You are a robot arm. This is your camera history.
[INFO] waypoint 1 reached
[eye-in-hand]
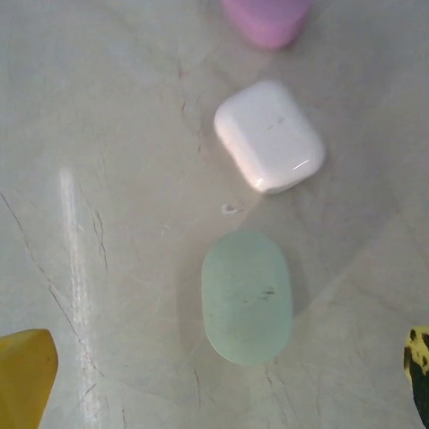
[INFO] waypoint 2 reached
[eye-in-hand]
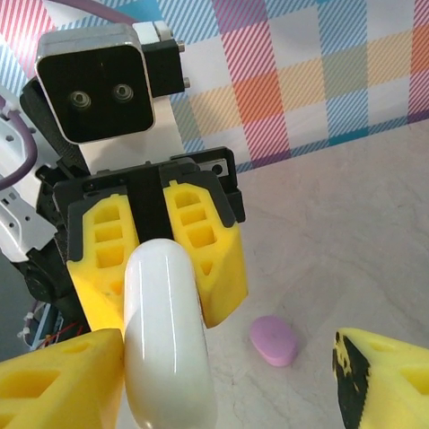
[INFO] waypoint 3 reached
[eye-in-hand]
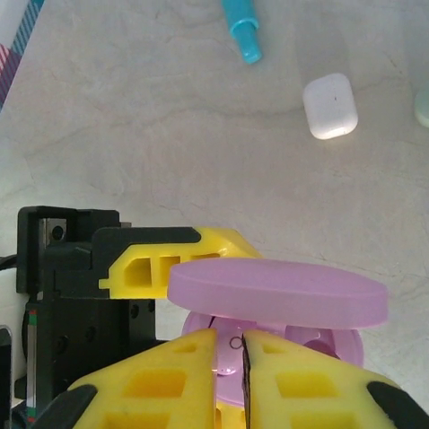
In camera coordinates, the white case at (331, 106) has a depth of 323 millimeters.
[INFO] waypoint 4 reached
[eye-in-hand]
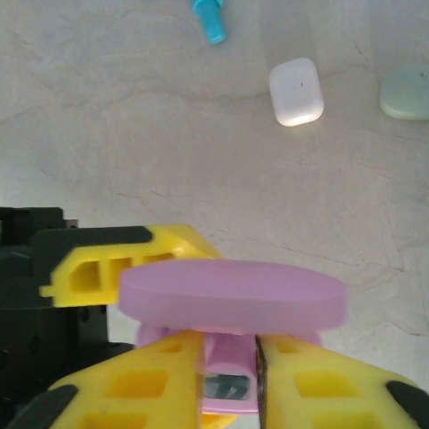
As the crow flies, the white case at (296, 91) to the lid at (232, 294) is 278 millimeters.
